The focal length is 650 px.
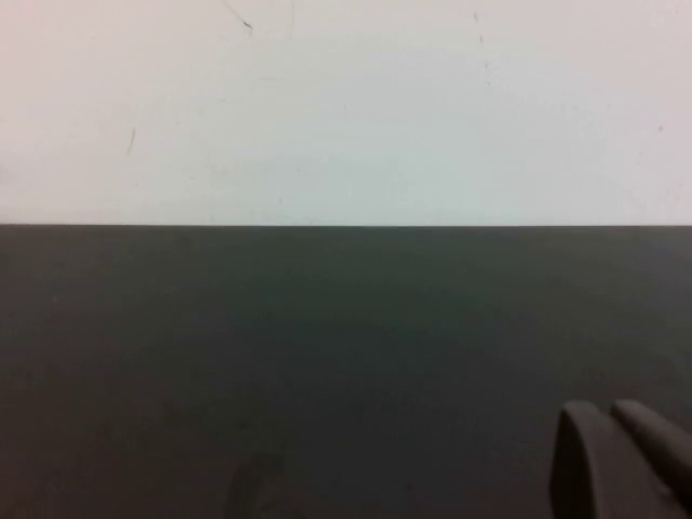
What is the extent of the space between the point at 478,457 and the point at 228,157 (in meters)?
0.376

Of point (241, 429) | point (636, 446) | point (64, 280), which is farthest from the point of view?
point (64, 280)

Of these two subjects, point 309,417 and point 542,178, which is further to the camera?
point 542,178

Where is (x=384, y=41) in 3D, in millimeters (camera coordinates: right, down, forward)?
(36, -206, 586)

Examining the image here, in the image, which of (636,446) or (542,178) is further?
(542,178)

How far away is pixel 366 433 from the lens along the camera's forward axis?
1.350ft

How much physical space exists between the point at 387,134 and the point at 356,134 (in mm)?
30

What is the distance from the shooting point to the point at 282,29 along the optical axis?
579 mm

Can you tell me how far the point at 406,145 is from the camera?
0.631 metres

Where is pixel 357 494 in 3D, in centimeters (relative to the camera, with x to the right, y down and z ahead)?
(0.7, 12.4, 36.8)

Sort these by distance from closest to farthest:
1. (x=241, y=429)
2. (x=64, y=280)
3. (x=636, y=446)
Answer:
1. (x=636, y=446)
2. (x=241, y=429)
3. (x=64, y=280)

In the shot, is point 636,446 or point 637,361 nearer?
point 636,446

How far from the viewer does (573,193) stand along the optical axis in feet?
2.163

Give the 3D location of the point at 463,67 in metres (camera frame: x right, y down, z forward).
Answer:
(0.108, -0.187, 0.599)

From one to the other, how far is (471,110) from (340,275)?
0.201 metres

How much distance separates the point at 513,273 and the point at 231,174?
11.18 inches

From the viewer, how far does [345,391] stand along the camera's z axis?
44.4 centimetres

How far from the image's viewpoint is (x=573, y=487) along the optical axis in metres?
0.104

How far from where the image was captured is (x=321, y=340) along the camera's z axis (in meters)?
0.494

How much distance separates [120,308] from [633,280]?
0.447 m

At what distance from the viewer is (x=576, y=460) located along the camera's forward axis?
0.103 m

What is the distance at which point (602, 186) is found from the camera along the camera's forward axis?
2.156ft

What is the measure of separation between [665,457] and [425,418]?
1.108ft
